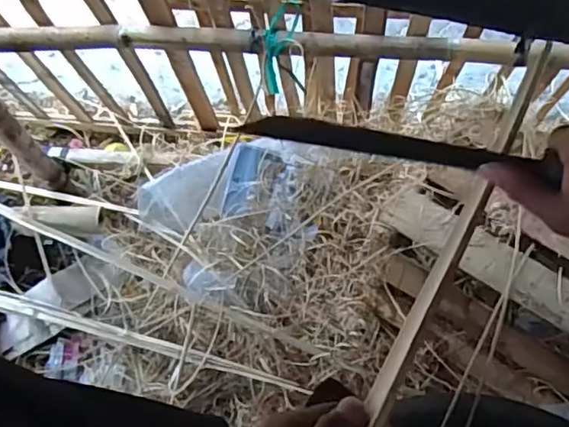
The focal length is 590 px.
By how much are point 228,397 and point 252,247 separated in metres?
0.28

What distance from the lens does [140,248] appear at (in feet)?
4.04

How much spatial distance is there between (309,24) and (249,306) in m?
0.52

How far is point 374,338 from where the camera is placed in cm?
103.4

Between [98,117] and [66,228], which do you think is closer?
[66,228]

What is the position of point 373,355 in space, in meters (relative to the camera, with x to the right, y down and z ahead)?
(0.156, 0.246, 1.027)

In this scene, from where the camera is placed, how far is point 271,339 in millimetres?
1092

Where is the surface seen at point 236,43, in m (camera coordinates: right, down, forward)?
(-0.075, -0.271, 0.929)

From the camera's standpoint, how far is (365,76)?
3.441 feet

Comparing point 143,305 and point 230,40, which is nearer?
point 230,40

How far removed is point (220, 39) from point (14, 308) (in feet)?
2.24

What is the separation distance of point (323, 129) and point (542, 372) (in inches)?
22.15

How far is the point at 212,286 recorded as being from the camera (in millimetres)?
1103

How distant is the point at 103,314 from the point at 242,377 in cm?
31.2

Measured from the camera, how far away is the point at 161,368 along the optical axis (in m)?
1.14

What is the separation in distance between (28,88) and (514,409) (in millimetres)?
1279

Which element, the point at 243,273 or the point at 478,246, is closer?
the point at 478,246

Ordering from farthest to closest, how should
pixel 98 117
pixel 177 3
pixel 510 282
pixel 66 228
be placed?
pixel 98 117 > pixel 66 228 > pixel 177 3 > pixel 510 282

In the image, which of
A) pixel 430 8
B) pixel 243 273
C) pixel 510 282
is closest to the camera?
pixel 430 8

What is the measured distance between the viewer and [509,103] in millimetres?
971

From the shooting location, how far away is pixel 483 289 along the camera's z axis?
0.83 m

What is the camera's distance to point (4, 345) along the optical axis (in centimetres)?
117.8

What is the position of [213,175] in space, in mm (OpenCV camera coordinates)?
(-138, -76, 1154)
